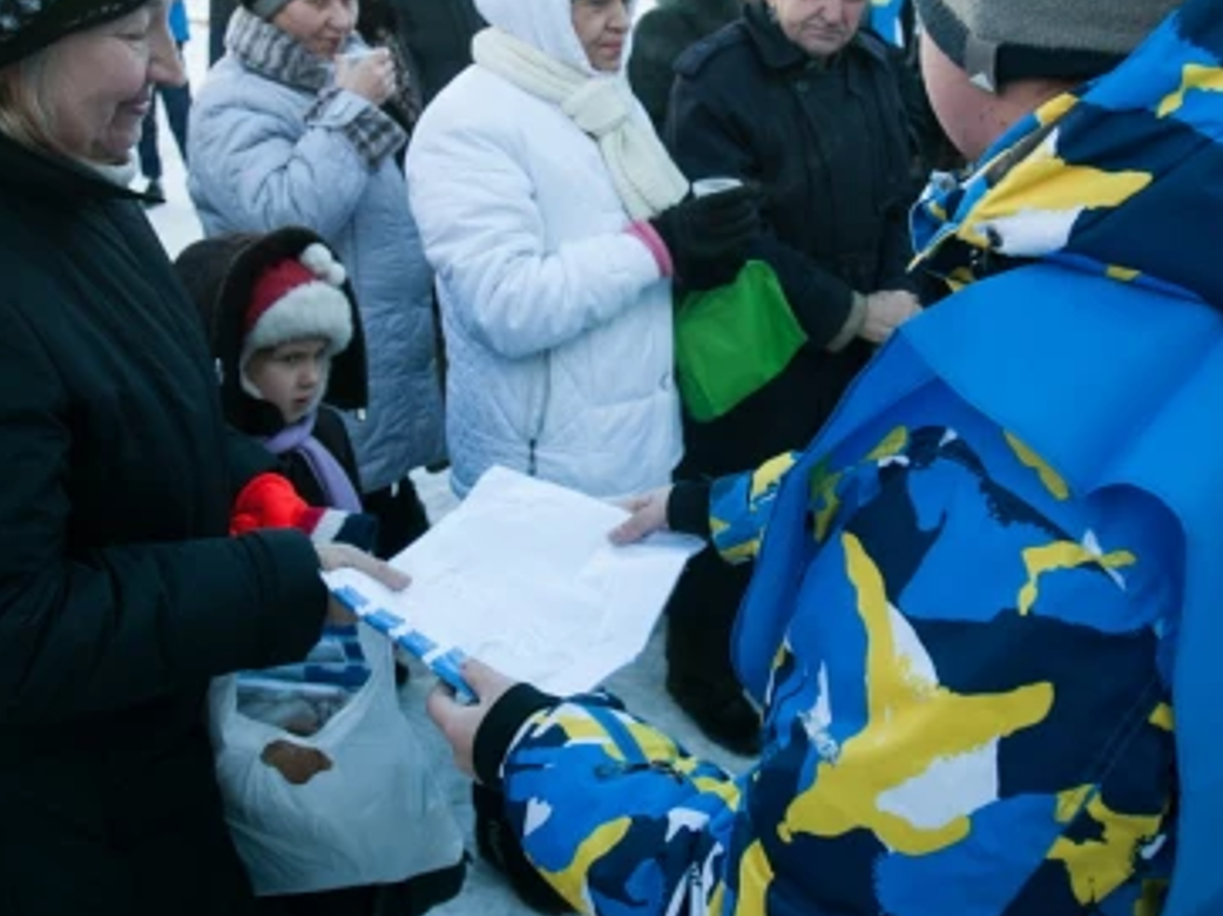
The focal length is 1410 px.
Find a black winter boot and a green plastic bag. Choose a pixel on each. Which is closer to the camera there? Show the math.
Black winter boot: pixel (711, 654), depth: about 213.2 cm
Green plastic bag: pixel (734, 339), depth: about 184.6 cm
Compare the depths: 184.6 < 213.2
Answer: green plastic bag
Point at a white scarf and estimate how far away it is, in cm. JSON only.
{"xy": [592, 116], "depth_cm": 172.4}
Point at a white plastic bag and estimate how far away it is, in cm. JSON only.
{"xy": [339, 799], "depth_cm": 117.6}
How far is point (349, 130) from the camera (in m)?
1.982
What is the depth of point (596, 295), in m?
1.677
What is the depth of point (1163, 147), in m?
0.686
